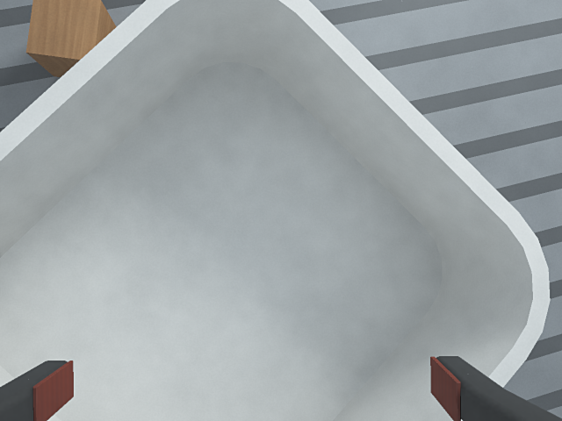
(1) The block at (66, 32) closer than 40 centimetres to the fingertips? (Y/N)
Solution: Y
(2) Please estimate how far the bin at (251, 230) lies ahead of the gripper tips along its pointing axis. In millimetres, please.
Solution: 116
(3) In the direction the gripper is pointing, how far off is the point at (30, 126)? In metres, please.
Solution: 0.032
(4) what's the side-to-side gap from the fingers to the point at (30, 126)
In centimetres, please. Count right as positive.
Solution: -8.6
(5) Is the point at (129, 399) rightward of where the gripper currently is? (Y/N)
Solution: N
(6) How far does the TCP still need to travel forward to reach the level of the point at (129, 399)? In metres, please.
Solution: 0.104
